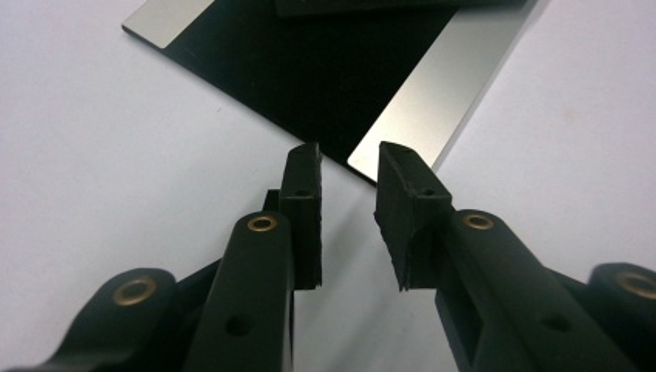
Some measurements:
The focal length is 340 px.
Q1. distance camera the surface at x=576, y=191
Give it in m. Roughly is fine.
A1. about 0.13 meters

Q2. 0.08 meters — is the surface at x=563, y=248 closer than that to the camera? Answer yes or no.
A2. no

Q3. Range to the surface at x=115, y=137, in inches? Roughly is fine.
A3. about 6 inches

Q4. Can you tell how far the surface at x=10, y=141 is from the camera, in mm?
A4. about 146 millimeters

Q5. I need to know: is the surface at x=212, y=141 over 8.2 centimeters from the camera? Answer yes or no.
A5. yes

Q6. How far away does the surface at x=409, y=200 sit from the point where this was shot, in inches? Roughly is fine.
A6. about 3 inches

